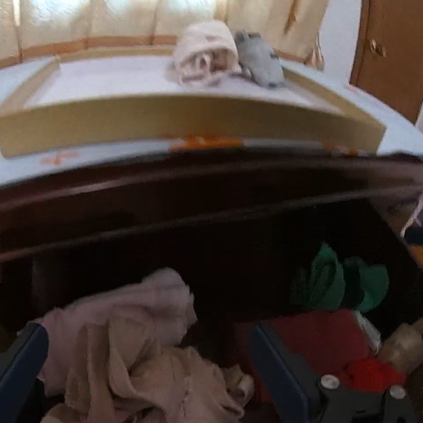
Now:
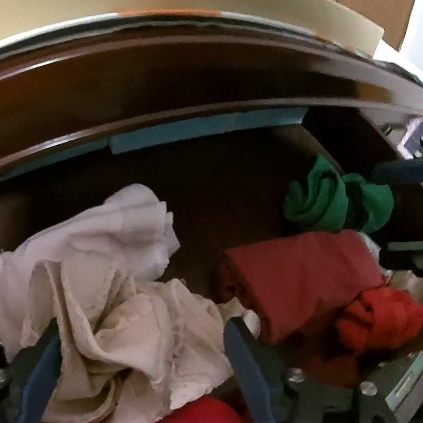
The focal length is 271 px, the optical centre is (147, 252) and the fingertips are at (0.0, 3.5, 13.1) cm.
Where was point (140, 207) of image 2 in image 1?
[169, 288]
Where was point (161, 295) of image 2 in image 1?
[178, 357]
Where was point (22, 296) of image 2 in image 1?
[69, 347]
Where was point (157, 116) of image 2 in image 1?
[187, 219]
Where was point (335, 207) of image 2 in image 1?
[333, 290]
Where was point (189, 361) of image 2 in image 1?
[195, 408]
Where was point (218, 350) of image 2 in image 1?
[218, 403]
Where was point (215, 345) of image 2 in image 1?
[216, 399]
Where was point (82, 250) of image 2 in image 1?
[123, 317]
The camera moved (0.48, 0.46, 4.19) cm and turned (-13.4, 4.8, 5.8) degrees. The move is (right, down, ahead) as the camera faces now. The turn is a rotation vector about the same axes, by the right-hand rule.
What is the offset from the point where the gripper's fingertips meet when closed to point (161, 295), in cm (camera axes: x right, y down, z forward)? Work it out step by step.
Match in image 1: (178, 357)
Lens distortion: small
Corrected for the turn = (178, 357) rotated by (13.4, -4.8, -5.8) degrees = (161, 286)
Shift in y = 286 - 295 = -9 px, too small to triangulate
Depth by eye ~ 12.3 cm
Right of the camera = (x - centre x) * depth / focal length = (161 - 147) * 12.3 / 271 = 0.6 cm
Down from the camera = (y - centre y) * depth / focal length = (295 - 252) * 12.3 / 271 = 2.0 cm
From the fingertips = (right, down, depth) - fingertips = (0.6, 2.0, 12.3) - (0.0, 3.5, 13.1) = (0.6, -1.5, -0.8) cm
Would closing now pinch that exact spot? maybe
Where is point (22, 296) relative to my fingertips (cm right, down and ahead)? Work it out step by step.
Match in image 1: (69, 347)
Lens distortion: too large to triangulate
Depth by eye ~ 11.8 cm
Right of the camera ~ -6.0 cm
Down from the camera ~ 2.1 cm
From the fingertips = (right, down, depth) - fingertips = (-6.0, 2.1, 11.8) - (0.0, 3.5, 13.1) = (-6.0, -1.4, -1.3) cm
Would closing now pinch that exact spot? no
